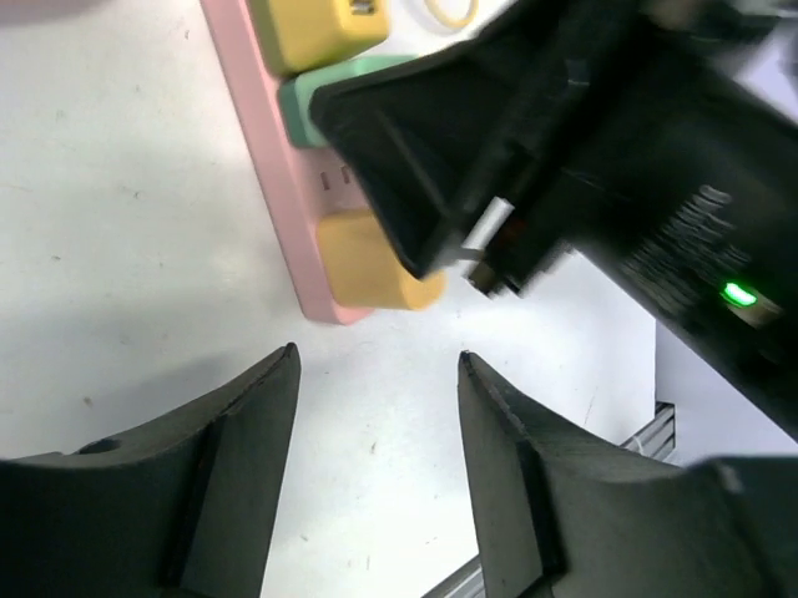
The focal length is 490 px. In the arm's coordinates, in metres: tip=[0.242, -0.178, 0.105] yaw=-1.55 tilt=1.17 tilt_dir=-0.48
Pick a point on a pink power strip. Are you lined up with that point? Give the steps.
Pink power strip: at (308, 186)
Going straight down, the gripper lands at: (228, 350)
Gap right in the image ≈ 0.017 m
Gap up in the image ≈ 0.071 m
Image right, in the arm's axes = (cos(yaw), sin(yaw)) = (cos(-1.55), sin(-1.55)) = (0.021, -1.000)
Image up, in the arm's axes = (-sin(yaw), cos(yaw)) = (1.000, 0.021)
Move = gap right * image right + gap up * image up = 0.017 * (0.021, -1.000) + 0.071 * (1.000, 0.021) = (0.071, -0.016) m
Goal = tip + move = (0.242, -0.178) + (0.071, -0.016) = (0.313, -0.194) m
Length of the move = sqrt(0.071^2 + (-0.016)^2) = 0.073 m
Lined up (within 0.02 m)? 0.073 >= 0.02, so no
